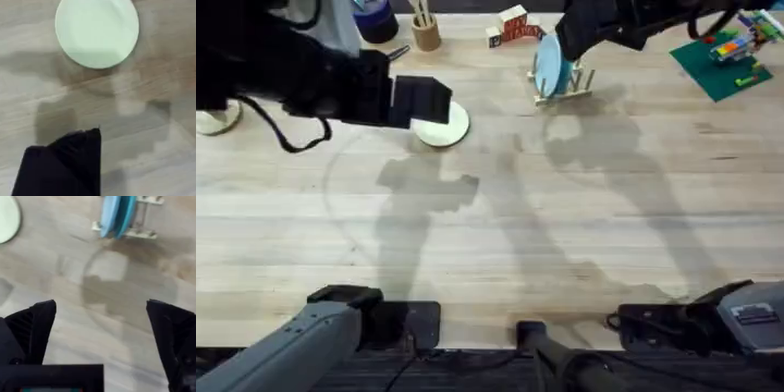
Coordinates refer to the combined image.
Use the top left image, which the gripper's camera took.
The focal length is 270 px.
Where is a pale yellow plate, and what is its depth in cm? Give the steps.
Pixel: (96, 24)
Opposite edges: (54, 25), (139, 25)
Apparent span = 139 - 54 = 85 px
Actual span ≈ 11.6 cm
Distance = focal length · actual span / apparent span = 270 · 11.6 / 85 = 36.8 cm
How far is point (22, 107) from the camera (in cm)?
36.7
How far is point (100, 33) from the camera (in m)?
0.37
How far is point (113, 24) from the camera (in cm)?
37.2
